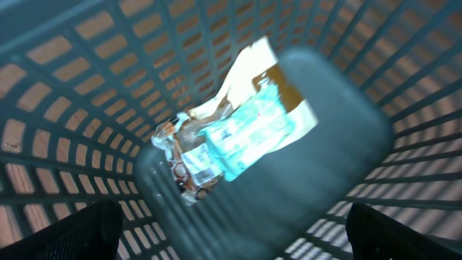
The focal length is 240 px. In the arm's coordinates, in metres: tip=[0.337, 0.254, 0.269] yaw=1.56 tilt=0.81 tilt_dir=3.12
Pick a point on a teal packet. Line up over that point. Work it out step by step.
Teal packet: at (242, 136)
Going straight down, the gripper lands at: (228, 216)
Gap right in the image ≈ 0.017 m
Gap up in the image ≈ 0.097 m
Image right, in the arm's axes = (cos(yaw), sin(yaw)) = (cos(1.56), sin(1.56)) = (0.011, 1.000)
Image up, in the arm's axes = (-sin(yaw), cos(yaw)) = (-1.000, 0.011)
Move = gap right × image right + gap up × image up = 0.017 × (0.011, 1.000) + 0.097 × (-1.000, 0.011) = (-0.097, 0.018) m
Goal = tip + move = (0.337, 0.254) + (-0.097, 0.018) = (0.240, 0.272) m
Distance to move = √((-0.097)² + 0.018²) = 0.099 m
Already lined up (within 0.02 m)? 0.099 ≥ 0.02, so no
